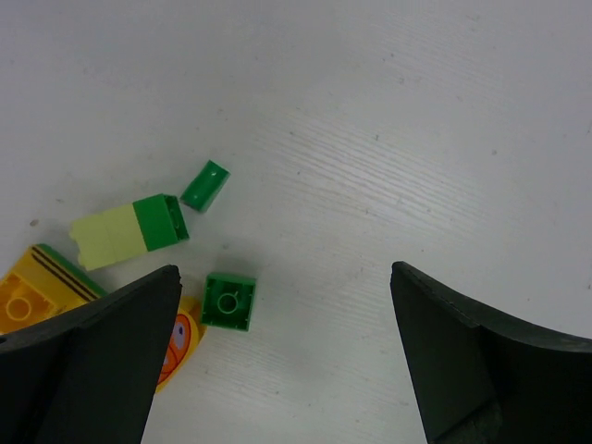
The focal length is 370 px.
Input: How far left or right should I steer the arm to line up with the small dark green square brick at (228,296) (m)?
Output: 0.039 m left
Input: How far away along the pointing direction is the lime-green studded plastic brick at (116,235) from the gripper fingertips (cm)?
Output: Roughly 5.5 cm
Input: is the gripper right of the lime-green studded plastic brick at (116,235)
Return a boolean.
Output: True
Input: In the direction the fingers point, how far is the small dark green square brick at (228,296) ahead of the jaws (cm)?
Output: Roughly 3.6 cm
